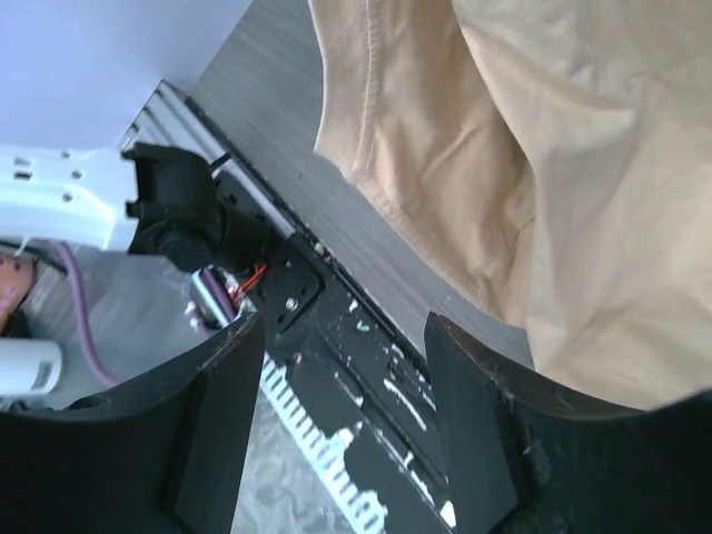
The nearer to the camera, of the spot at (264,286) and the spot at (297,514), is the spot at (297,514).
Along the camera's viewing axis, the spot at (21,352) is 548 mm out.
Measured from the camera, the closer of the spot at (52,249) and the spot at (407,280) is the spot at (407,280).
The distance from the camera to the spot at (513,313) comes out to 299 mm.
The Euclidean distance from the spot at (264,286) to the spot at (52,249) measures 403 mm.
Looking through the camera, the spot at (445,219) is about 271 mm away.
